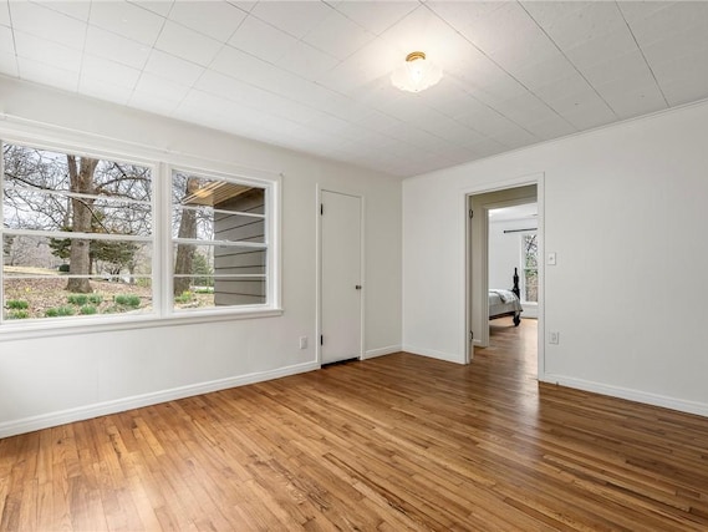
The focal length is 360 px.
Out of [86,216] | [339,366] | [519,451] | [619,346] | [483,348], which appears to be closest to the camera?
[519,451]

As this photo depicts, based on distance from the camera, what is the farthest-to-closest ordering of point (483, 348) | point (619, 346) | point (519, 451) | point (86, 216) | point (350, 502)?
point (483, 348) → point (619, 346) → point (86, 216) → point (519, 451) → point (350, 502)

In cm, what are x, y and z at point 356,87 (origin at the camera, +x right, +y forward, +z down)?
(2, 254, -126)

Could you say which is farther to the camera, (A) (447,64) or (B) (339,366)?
(B) (339,366)

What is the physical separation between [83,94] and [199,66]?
3.50 ft

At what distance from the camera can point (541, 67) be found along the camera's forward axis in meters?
2.33

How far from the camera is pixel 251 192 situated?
12.2 ft

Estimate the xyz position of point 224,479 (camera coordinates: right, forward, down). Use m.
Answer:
(-0.71, 1.94, 1.16)

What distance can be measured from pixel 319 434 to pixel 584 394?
2484 mm

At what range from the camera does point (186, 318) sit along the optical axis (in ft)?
10.3

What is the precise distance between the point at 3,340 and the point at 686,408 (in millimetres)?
5066

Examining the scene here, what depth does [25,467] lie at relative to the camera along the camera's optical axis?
201cm

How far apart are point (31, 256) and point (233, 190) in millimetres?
1671

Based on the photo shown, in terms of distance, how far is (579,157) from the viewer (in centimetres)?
346

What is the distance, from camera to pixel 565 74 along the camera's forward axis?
2.40 metres

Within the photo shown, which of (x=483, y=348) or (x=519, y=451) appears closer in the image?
(x=519, y=451)

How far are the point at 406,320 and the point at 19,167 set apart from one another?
428 centimetres

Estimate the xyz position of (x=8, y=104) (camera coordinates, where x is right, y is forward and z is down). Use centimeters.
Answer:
(-236, 239, -110)

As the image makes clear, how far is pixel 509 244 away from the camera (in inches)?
374

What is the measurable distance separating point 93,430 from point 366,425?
6.33ft

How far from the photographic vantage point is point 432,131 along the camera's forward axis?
10.9 ft

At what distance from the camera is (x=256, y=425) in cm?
261
